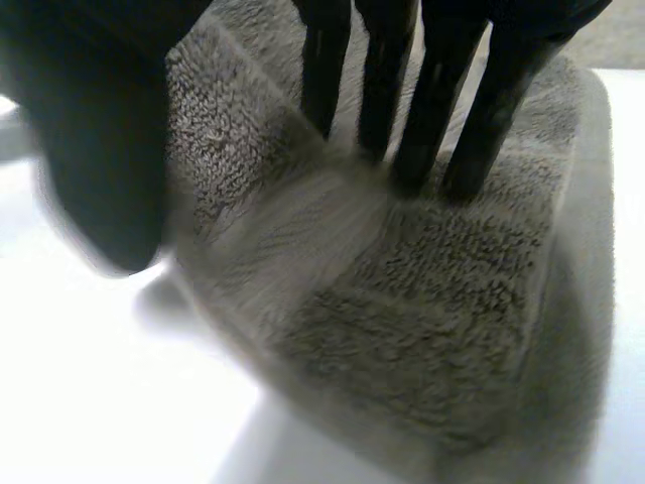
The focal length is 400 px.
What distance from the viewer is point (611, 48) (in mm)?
553

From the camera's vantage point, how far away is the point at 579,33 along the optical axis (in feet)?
1.84

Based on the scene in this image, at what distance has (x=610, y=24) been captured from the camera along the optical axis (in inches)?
21.39

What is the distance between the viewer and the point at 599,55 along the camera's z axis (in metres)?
0.56
